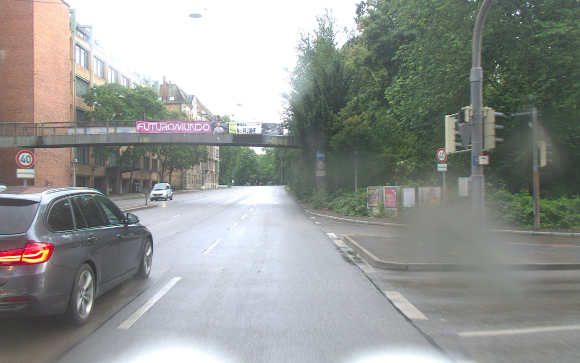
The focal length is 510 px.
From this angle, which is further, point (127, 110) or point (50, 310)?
point (127, 110)

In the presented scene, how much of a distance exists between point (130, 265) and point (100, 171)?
70.5m

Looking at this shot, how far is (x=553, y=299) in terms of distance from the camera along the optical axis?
736 cm

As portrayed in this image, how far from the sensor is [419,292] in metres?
7.60

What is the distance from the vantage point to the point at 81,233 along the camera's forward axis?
5696 mm

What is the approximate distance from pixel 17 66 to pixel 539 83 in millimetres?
41790

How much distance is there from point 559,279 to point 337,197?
20.7m

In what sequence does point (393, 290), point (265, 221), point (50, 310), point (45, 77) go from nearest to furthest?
point (50, 310) → point (393, 290) → point (265, 221) → point (45, 77)

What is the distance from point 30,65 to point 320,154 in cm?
2881

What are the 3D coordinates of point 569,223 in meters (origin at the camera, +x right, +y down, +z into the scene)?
(10.76, 1.53, 19.50)

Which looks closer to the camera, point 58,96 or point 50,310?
point 50,310

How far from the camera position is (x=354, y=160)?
27.8m

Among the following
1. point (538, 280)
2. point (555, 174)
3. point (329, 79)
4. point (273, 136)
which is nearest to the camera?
point (538, 280)

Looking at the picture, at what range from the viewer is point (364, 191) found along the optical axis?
27072 mm

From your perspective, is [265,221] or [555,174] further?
[555,174]

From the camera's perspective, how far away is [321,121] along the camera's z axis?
101 ft

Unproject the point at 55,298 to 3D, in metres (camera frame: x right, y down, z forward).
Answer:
(-2.19, 1.05, 4.76)

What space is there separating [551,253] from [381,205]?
41.6 ft

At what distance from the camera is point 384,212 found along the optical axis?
24162 mm

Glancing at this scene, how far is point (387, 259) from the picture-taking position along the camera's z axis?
32.7 ft

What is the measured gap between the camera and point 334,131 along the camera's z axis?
3029 cm

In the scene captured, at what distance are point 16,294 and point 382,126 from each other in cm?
2973

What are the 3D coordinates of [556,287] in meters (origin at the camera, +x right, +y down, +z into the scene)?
(4.35, 1.64, 8.29)
